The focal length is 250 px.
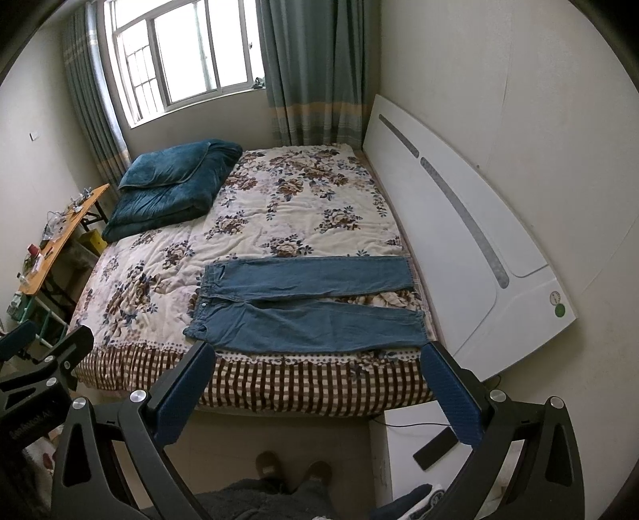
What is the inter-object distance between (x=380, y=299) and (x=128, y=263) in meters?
1.30

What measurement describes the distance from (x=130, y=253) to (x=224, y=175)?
2.619ft

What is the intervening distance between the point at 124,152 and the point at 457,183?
8.955ft

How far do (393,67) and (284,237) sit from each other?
1.38m

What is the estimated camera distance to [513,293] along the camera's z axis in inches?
19.20

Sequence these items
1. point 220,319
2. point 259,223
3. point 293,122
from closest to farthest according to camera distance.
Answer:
point 220,319, point 259,223, point 293,122

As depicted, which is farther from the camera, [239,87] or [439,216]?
[239,87]

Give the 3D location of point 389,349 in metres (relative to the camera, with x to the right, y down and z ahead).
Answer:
(0.242, 0.260, 0.765)

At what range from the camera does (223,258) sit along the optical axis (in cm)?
104.2

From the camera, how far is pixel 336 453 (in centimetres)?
89.7

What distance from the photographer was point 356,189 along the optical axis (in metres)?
1.33

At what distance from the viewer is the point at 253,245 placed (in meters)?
1.08

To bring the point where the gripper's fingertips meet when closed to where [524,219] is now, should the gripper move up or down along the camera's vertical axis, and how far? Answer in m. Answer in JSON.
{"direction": "up", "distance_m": 0.184}

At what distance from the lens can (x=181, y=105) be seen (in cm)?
161.6

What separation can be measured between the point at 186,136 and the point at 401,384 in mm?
2434

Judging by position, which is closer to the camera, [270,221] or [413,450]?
[413,450]

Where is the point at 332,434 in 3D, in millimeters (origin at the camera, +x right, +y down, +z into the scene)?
(72, 756, 962)

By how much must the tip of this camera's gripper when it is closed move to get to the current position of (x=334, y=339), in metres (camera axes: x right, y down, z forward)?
(0.055, 0.186, 0.658)

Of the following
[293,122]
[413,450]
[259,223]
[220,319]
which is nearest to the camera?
[413,450]

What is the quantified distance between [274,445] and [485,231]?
122.2 cm

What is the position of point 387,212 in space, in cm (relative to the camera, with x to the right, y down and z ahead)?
(36.5, -30.4, 120.2)

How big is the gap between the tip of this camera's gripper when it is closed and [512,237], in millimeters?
654

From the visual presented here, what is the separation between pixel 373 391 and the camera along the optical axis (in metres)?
0.68

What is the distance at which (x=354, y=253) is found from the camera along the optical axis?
1.03 metres

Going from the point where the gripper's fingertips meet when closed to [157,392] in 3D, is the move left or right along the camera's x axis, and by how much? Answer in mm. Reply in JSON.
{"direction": "left", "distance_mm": 66}

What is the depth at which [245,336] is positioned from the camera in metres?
0.80
